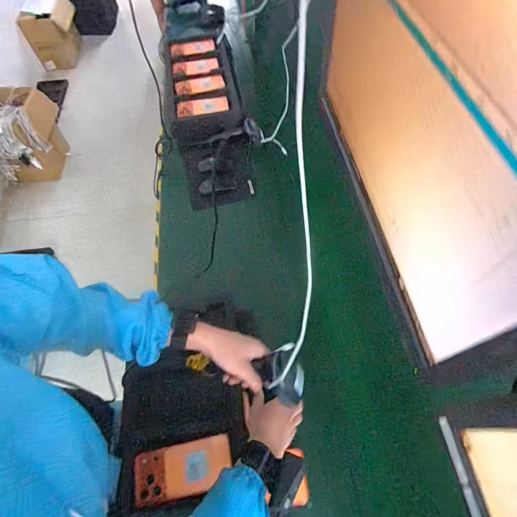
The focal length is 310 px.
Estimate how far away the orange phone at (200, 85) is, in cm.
102.1
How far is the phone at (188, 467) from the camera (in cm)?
53.2
